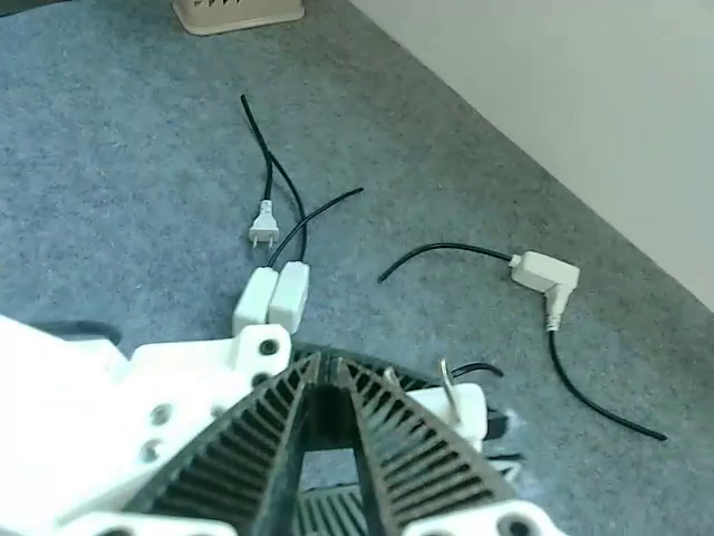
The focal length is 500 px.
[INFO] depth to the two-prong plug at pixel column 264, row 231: 41 centimetres
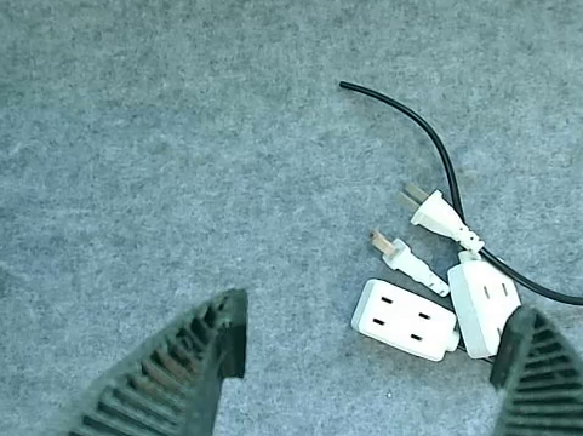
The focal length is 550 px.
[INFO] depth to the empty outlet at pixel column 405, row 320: 28 centimetres
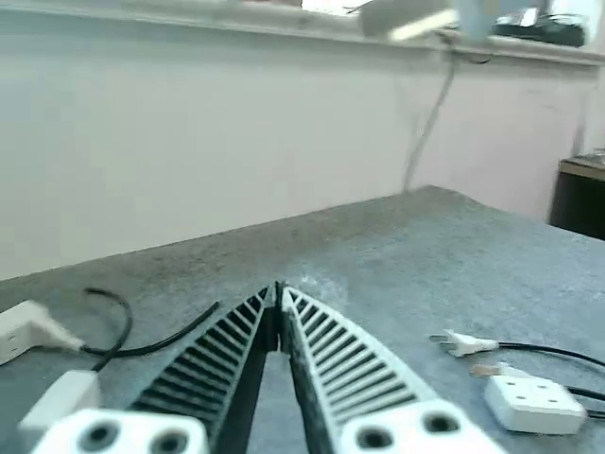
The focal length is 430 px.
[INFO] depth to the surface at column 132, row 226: 47 centimetres
